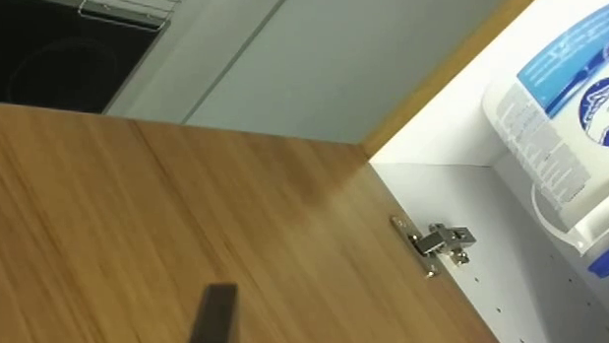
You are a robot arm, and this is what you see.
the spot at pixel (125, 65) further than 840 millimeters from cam Yes.
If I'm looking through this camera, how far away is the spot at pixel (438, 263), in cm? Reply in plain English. The estimated depth of the spot at pixel (438, 263) from the camera is 59.8 centimeters.
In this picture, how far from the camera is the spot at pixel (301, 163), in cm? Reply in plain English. The range from the camera to the spot at pixel (301, 163) is 54.2 centimeters.
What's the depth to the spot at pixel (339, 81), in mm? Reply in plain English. Looking through the camera, the spot at pixel (339, 81) is about 1079 millimeters away.
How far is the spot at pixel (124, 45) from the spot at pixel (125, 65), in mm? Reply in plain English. From the spot at pixel (124, 45) to the spot at pixel (125, 65) it is 47 millimeters.
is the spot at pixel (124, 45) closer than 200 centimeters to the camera Yes.
